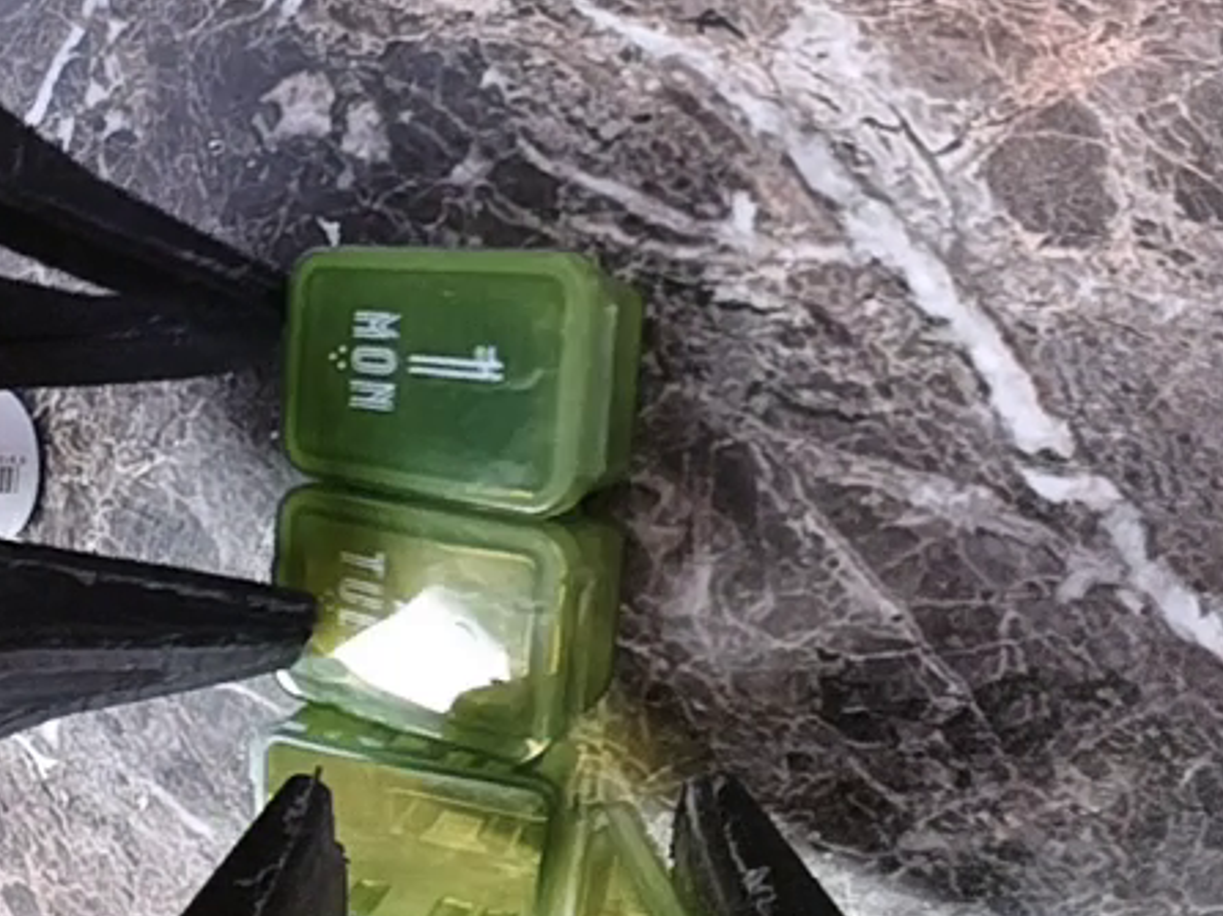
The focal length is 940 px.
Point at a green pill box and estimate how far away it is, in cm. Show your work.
Pixel: (456, 374)
Endpoints: (289, 370), (634, 389)
Size in pixels = √((634 - 289)² + (389 - 370)²) = 346 px
Physical size ≈ 4.1 cm
Depth = focal length · physical size / size in pixels = 940 · 4.1 / 346 = 11.1 cm
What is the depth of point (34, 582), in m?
0.080
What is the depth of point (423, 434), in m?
0.104
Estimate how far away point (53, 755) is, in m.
0.174
